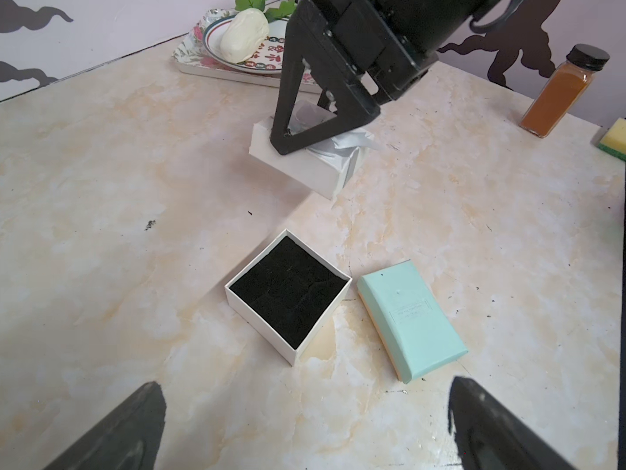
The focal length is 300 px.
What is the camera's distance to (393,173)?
0.372m

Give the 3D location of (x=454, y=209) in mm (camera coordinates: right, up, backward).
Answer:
(163, 28, -348)

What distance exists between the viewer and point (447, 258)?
307 mm

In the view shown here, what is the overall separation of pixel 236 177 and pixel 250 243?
0.292 ft

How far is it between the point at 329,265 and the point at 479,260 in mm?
168

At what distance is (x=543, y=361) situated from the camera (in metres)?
0.258

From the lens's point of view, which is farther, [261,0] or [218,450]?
[261,0]

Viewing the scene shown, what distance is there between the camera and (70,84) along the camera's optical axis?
402 mm

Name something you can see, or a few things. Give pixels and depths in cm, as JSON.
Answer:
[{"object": "grey ribbon", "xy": [350, 142], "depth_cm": 20.8}]

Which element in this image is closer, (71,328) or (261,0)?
(71,328)

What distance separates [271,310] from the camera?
22.6 centimetres

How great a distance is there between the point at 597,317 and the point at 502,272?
0.285ft

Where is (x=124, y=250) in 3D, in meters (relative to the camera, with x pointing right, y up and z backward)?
(-0.174, -0.013, -0.269)

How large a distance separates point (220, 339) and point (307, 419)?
0.086 meters

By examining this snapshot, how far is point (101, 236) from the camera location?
27.4 cm

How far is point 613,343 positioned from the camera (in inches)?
10.78

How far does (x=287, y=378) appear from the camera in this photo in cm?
22.6

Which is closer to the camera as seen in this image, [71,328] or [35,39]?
[71,328]
